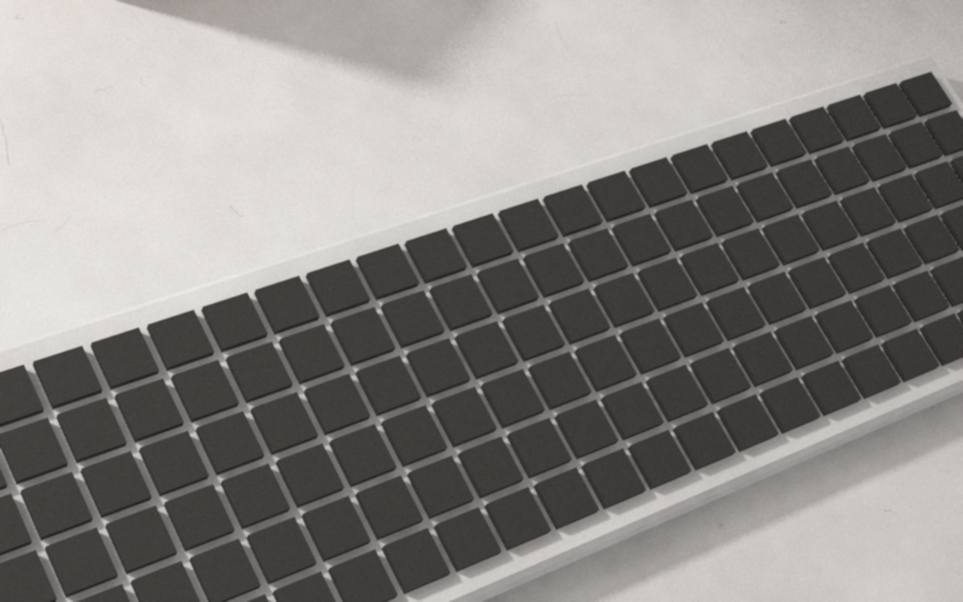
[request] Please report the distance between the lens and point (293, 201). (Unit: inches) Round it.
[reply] around 25 in
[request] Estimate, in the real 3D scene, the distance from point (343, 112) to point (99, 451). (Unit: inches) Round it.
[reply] around 7 in
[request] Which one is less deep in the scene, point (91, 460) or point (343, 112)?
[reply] point (91, 460)
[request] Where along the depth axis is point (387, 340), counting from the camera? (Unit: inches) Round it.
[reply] around 24 in
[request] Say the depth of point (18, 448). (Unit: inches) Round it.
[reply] around 22 in
